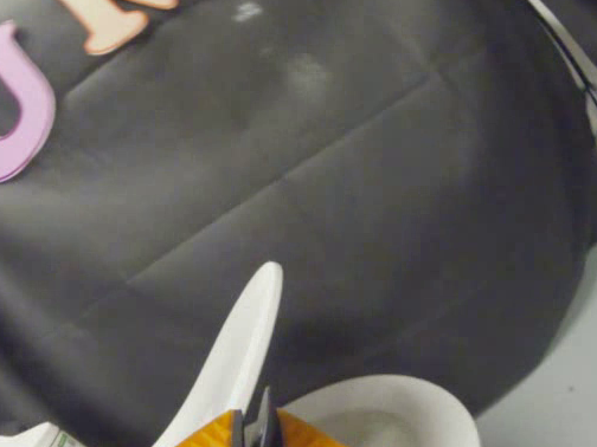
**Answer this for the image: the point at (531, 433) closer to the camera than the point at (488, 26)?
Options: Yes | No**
Yes

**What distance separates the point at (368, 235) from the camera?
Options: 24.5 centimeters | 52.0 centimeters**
52.0 centimeters

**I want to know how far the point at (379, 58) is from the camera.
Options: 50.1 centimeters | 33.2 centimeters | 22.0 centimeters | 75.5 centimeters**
50.1 centimeters

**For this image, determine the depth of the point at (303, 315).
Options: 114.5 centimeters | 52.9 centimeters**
52.9 centimeters

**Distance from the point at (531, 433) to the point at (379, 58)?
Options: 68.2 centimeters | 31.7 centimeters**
68.2 centimeters

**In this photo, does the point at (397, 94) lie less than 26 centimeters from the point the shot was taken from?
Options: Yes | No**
No

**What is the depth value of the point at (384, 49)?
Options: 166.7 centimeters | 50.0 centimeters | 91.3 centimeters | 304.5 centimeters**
50.0 centimeters

